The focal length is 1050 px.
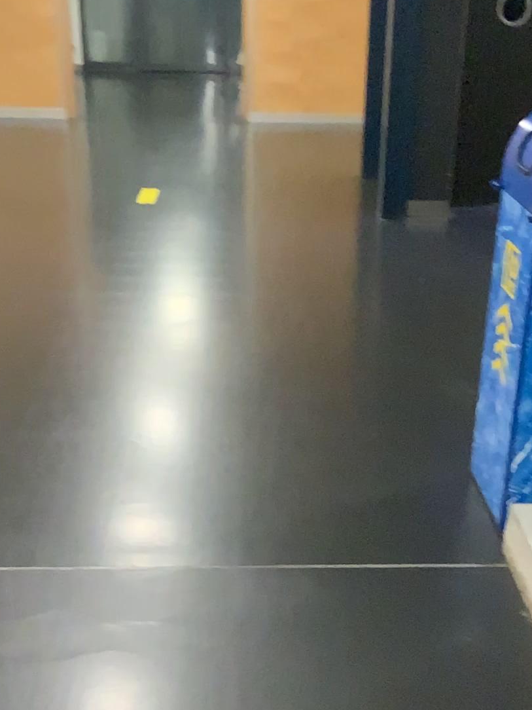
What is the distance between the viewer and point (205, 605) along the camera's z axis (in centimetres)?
246

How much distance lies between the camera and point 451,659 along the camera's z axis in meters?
2.27

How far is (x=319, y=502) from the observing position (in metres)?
2.93

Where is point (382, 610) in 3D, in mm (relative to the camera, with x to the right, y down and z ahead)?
(278, 607, 2447)

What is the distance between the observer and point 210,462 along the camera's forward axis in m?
3.16

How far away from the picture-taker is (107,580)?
2.56 metres

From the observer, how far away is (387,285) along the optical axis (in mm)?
4958

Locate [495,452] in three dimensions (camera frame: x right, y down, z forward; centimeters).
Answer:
(60, 26, 272)

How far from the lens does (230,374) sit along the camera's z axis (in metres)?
3.84

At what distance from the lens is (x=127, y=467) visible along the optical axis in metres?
3.12

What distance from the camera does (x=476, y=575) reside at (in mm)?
2581
